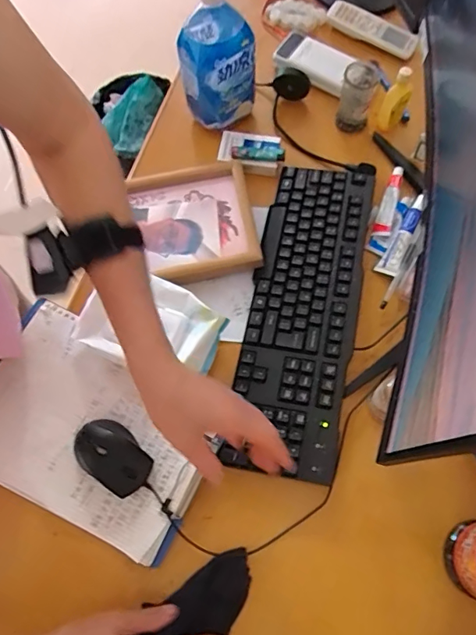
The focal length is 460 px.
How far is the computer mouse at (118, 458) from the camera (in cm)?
54.5
